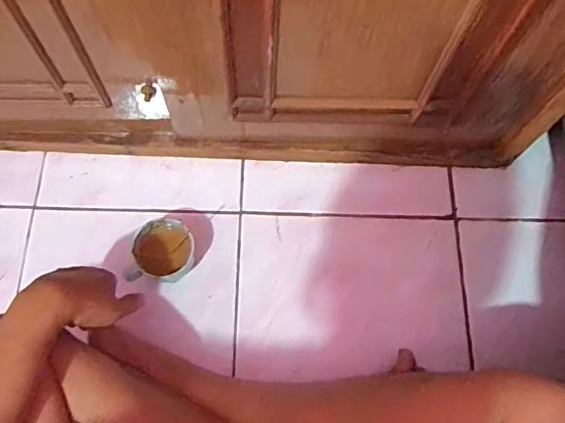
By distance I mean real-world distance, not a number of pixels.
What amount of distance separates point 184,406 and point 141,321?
0.16 meters

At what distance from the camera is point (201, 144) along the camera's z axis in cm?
74.8

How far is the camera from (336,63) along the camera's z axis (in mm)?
561

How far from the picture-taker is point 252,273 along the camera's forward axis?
2.343 feet

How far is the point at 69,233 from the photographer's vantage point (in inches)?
28.64

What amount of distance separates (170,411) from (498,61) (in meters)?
0.51

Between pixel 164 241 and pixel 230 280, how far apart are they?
111mm

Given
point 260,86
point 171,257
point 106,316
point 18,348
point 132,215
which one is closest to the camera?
point 18,348

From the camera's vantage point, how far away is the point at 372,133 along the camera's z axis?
2.342ft

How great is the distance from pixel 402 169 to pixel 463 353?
271mm

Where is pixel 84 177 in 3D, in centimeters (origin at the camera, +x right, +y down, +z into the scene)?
(-30.0, -5.1, 76.1)

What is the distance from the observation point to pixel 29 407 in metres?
0.46

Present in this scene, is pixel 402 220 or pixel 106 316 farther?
pixel 402 220

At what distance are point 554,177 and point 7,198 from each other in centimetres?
82.1

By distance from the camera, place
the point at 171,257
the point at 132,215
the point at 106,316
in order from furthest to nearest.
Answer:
the point at 132,215 > the point at 171,257 > the point at 106,316

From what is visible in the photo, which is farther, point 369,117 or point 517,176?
point 517,176

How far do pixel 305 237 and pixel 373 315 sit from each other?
140 mm

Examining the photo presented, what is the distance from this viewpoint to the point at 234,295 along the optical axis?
0.70 meters

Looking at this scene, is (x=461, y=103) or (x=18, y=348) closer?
(x=18, y=348)

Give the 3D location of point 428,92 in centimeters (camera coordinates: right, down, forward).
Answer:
(16.9, -13.9, 61.1)

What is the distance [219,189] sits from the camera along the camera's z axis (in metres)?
0.76

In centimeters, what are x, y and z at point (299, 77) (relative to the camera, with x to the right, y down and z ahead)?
(1.9, -15.3, 58.7)

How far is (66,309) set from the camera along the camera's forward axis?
1.550 ft
